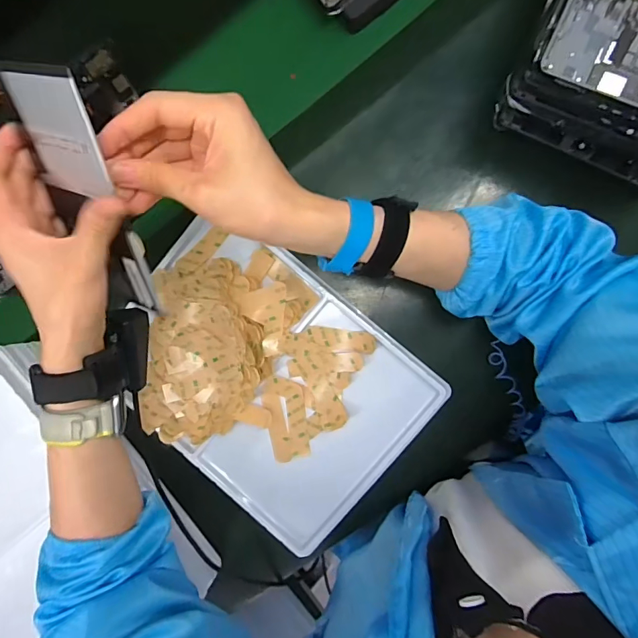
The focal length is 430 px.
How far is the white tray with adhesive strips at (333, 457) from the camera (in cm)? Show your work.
Opposite edges: (271, 250), (447, 400)
Physical size ≈ 24.5 cm
Size in the image = √((447 − 271)² + (400 − 250)²) = 231 px
Depth = focal length × physical size ÷ size in the image = 430 × 24.5 ÷ 231 = 45.6 cm
